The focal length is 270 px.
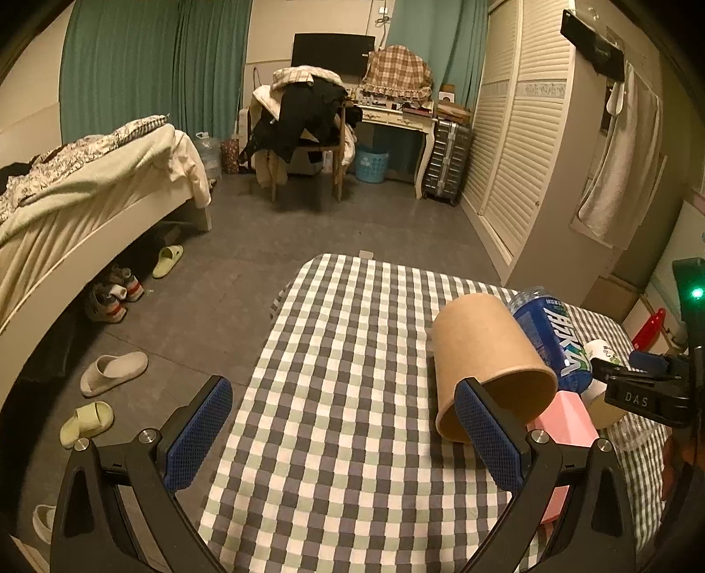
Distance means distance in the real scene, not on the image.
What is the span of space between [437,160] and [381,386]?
85.18 inches

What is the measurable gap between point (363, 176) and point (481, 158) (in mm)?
1049

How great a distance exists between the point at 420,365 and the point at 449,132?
83.90 inches

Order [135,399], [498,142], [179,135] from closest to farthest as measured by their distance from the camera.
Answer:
[135,399] → [179,135] → [498,142]

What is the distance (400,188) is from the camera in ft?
7.325

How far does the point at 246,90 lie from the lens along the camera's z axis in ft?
6.695

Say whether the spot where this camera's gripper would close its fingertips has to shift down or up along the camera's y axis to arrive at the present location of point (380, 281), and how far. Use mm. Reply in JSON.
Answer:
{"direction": "up", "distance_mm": 58}

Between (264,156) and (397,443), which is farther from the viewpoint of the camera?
(264,156)

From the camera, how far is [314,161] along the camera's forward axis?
2005 millimetres

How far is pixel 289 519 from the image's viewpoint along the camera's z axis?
4.82 inches

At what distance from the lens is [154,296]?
950 mm

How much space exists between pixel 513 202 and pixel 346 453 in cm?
160.4

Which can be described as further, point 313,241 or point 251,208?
point 251,208

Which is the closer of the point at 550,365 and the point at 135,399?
the point at 550,365

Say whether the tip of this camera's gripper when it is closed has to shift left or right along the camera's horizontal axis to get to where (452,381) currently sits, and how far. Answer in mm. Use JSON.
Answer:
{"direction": "right", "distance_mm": 66}

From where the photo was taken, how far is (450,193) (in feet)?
6.609

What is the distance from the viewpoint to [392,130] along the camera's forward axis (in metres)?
2.040

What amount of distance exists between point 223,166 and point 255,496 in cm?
272.6

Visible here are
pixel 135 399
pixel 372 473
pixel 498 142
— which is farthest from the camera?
pixel 498 142

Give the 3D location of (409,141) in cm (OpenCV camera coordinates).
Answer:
(58.5, -141.0, 204.1)

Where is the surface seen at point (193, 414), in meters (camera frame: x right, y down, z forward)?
(-0.049, 0.037, 0.075)

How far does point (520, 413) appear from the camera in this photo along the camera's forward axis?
0.526ft

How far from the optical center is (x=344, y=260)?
331 mm

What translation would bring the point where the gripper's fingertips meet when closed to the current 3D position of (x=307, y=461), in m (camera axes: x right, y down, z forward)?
(-0.023, 0.069, 0.023)

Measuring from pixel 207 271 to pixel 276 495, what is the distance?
3.820 ft

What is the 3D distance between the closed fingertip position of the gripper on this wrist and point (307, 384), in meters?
0.077

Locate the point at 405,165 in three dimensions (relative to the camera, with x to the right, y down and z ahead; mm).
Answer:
(574, -1246, 2212)
